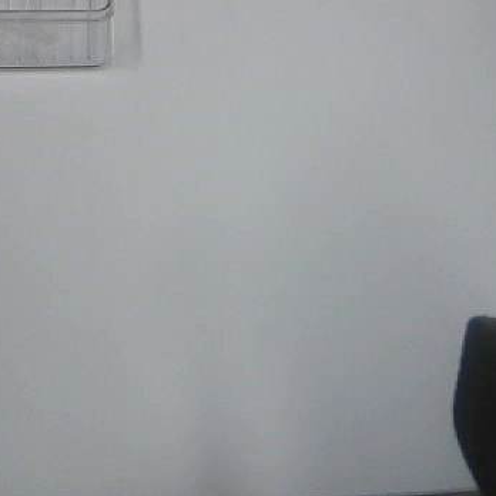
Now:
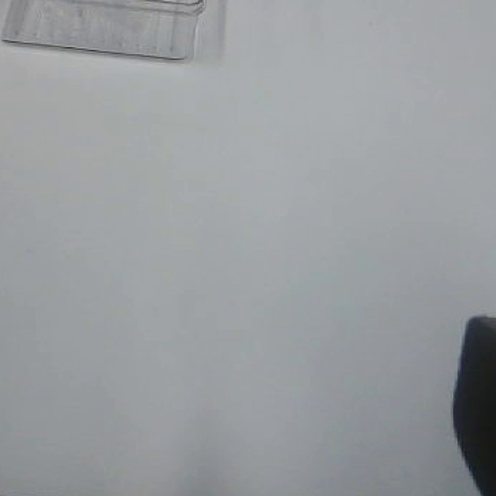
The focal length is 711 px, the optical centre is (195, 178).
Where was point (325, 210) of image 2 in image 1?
[258, 196]
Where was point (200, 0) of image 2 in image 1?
[108, 4]
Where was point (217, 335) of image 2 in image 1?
[164, 335]
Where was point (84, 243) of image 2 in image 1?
[21, 261]
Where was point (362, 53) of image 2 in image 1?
[279, 38]
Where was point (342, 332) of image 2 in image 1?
[287, 314]
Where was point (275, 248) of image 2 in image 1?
[213, 241]
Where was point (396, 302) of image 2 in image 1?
[336, 278]
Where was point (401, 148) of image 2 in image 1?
[325, 127]
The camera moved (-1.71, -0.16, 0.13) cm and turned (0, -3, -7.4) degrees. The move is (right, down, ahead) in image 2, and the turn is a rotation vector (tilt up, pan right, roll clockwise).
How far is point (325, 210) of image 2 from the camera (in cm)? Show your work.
Match in image 1: (258, 196)
Lens distortion: small
With the camera's turn undone = (258, 196) rotated by (0, 3, 7.4) degrees = (293, 207)
Disparity in x = 293 - 325 = -32 px
Pixels from centre = 293 - 195 = 98 px
Depth = (focal length * move right - pixels from centre * move ahead) / disparity = (711 * (-1.71) - 98 * 0.13) / (-32) = (-1215.81 - 12.74) / (-32) = -1228.55 / (-32) = 38.4 cm
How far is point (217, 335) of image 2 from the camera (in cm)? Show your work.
Match in image 1: (164, 335)
Lens distortion: small
With the camera's turn undone = (164, 335) rotated by (0, 3, 7.4) degrees = (181, 332)
Disparity in x = 181 - 217 = -36 px
Pixels from centre = 181 - 195 = -14 px
Depth = (focal length * move right - pixels from centre * move ahead) / disparity = (711 * (-1.71) - (-14) * 0.13) / (-36) = (-1215.81 - (-1.82)) / (-36) = -1213.99 / (-36) = 33.7 cm
